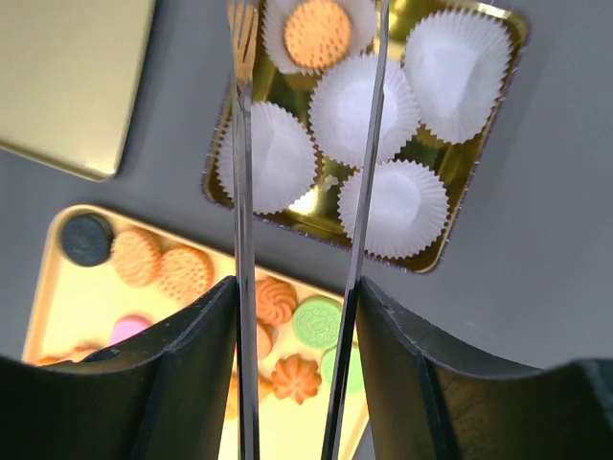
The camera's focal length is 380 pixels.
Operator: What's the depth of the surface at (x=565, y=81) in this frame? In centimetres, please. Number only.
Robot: 26.9
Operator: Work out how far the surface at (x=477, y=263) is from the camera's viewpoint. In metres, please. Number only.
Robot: 0.294
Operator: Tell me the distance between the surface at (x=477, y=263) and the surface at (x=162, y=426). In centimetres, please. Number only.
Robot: 28.0
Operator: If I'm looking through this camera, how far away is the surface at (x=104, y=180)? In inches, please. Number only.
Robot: 12.3
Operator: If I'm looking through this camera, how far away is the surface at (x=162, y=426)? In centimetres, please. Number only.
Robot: 6.4
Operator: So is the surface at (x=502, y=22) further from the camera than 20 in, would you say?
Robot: No.
